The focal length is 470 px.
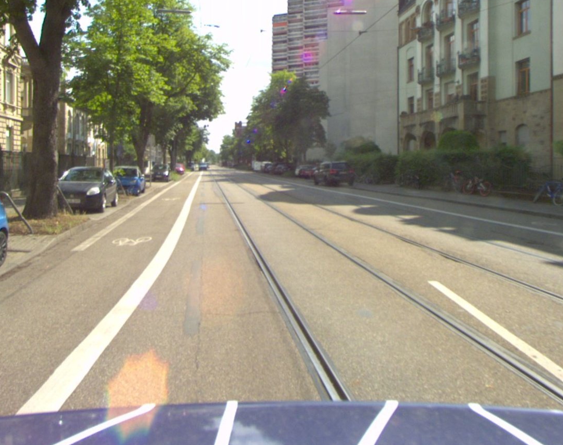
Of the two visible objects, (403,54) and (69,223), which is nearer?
(69,223)

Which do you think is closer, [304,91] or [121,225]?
[121,225]

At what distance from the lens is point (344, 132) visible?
7214 cm

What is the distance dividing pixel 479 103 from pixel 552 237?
68.7 feet

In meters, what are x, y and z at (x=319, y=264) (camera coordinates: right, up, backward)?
(0.55, -0.63, -7.88)

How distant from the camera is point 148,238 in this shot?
10475 millimetres

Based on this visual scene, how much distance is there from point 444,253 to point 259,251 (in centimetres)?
336

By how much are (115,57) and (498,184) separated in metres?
19.5

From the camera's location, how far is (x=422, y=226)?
12678mm

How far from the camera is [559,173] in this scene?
25.2 meters

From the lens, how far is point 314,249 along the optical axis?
364 inches

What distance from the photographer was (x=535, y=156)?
27171 mm

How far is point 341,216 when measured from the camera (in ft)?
47.9

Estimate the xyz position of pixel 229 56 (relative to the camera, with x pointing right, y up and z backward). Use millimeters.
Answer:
(-3023, 9304, -25391)

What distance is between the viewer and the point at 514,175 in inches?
991

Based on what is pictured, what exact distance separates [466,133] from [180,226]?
19.6 metres

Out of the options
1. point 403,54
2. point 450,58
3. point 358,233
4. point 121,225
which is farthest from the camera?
point 403,54

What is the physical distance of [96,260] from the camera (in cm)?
833

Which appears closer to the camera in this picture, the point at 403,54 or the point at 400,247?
the point at 400,247

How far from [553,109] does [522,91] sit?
10.6 ft

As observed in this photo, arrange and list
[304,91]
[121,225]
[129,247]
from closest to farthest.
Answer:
[129,247] → [121,225] → [304,91]

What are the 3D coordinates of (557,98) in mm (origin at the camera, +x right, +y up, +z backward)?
(13777, 6375, -24937)

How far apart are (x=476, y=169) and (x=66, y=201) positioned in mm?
19748
